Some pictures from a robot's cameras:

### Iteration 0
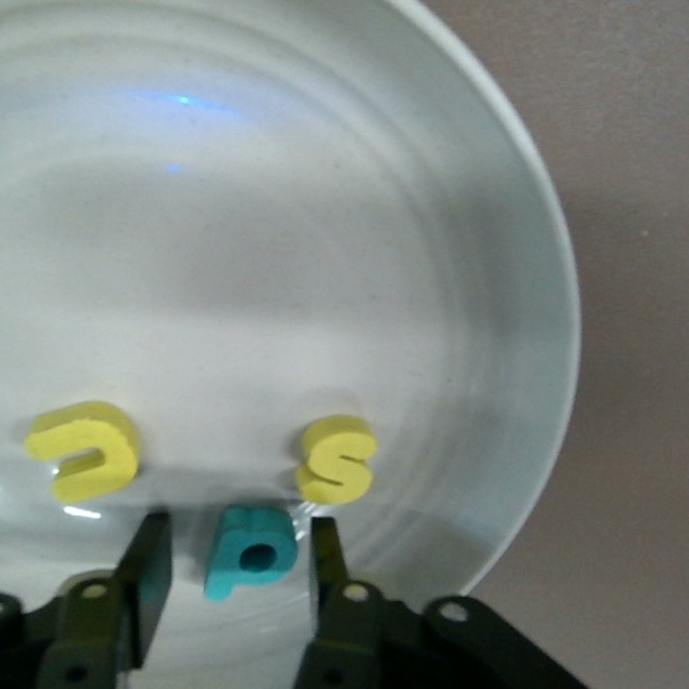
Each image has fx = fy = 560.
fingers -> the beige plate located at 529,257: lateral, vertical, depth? right 6.4 cm / up 8.4 cm / back 3.7 cm

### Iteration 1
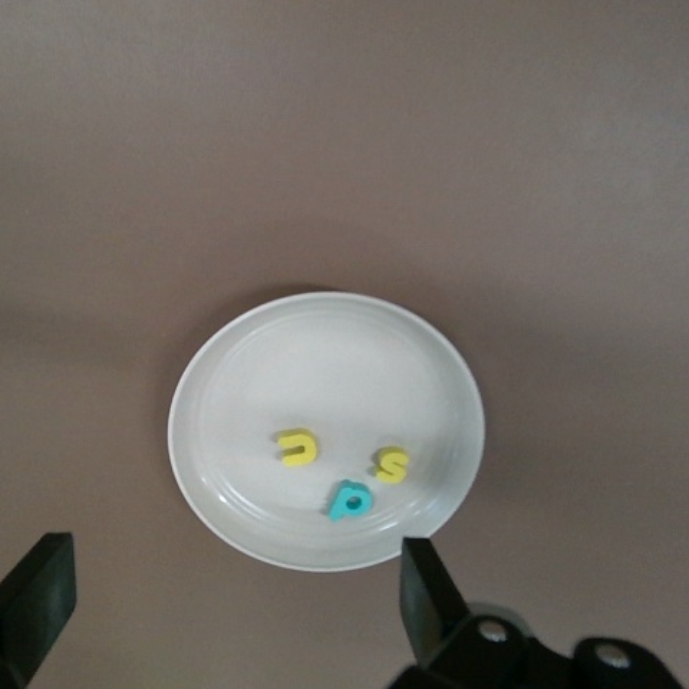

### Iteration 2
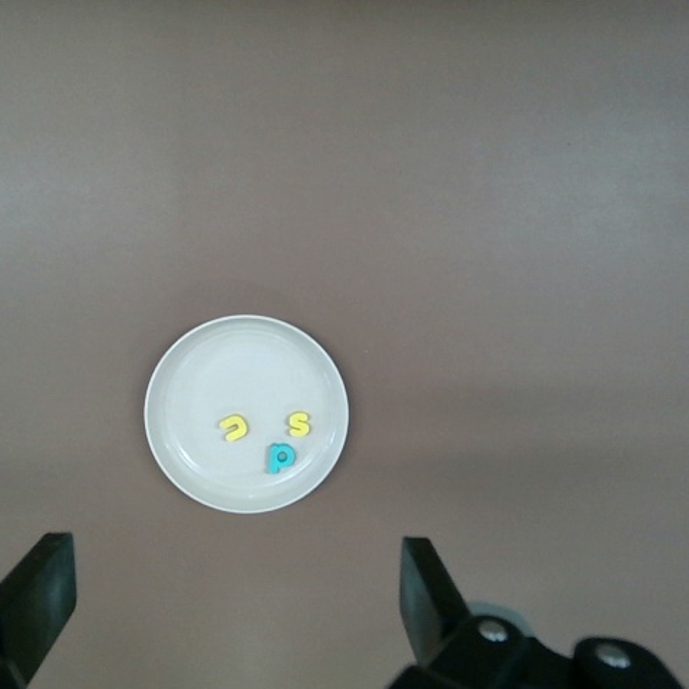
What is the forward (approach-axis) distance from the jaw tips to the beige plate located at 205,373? ~39.0 cm
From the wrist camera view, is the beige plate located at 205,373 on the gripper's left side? yes
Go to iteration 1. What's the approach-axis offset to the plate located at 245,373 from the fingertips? ~19.5 cm
